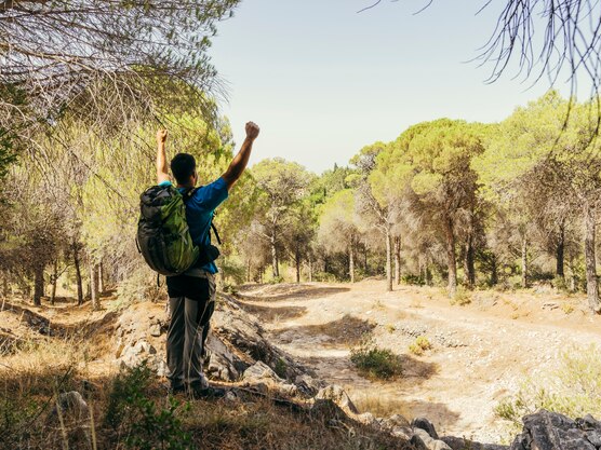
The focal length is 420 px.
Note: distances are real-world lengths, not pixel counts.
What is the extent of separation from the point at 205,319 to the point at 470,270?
22581 millimetres

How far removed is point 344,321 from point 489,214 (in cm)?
965

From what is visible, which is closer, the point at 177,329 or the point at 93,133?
the point at 177,329

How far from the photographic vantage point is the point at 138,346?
6.53m

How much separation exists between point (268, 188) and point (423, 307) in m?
18.1

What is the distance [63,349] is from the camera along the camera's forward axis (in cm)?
460

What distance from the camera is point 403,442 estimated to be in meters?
3.68

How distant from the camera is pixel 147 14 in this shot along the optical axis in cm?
487

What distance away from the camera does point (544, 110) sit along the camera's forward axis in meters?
15.4

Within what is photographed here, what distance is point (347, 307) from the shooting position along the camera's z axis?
21316 mm

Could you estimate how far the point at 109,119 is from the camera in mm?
4326

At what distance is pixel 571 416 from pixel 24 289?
13.9 m

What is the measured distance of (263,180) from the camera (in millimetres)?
34266

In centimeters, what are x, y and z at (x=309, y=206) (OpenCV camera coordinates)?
(92, -184, 4246)

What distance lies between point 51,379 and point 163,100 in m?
3.15

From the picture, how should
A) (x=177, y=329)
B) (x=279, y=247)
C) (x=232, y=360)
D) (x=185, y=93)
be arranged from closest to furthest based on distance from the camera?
(x=177, y=329), (x=185, y=93), (x=232, y=360), (x=279, y=247)

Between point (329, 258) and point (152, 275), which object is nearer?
point (152, 275)

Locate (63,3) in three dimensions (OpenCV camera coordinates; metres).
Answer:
(-2.47, -2.31, 4.42)

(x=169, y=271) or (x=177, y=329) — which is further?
(x=177, y=329)

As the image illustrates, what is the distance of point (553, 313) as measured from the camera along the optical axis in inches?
602

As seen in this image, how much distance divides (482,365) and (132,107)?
12853 mm

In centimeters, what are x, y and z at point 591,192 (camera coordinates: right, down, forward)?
(944, -105, 1366)

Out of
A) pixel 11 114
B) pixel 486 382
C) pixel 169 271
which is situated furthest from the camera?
pixel 486 382
